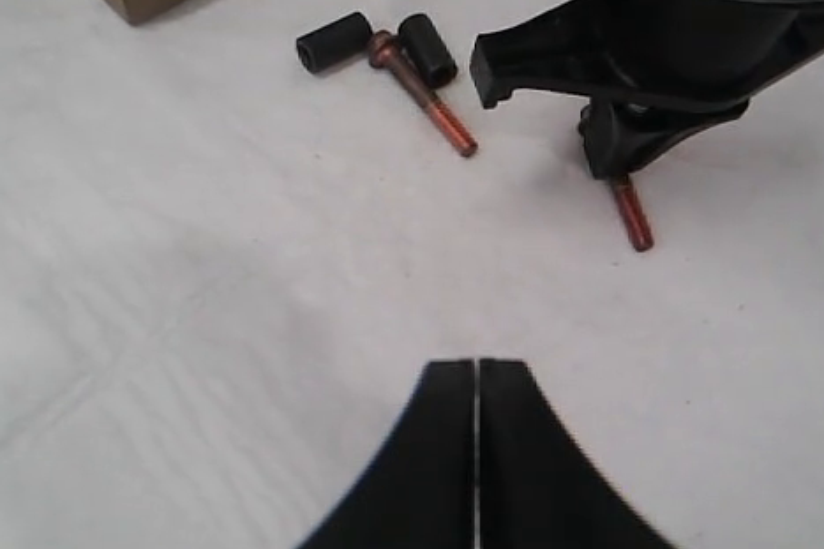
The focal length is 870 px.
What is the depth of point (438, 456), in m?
0.089
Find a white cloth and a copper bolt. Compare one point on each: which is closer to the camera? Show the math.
White cloth: at (193, 258), depth ≈ 35.5 cm
Copper bolt: at (385, 55), depth ≈ 40.6 cm
Compare the depths: 35.5 < 40.6
Closer to the camera: white cloth
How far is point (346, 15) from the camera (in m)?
0.430
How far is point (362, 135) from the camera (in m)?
0.397
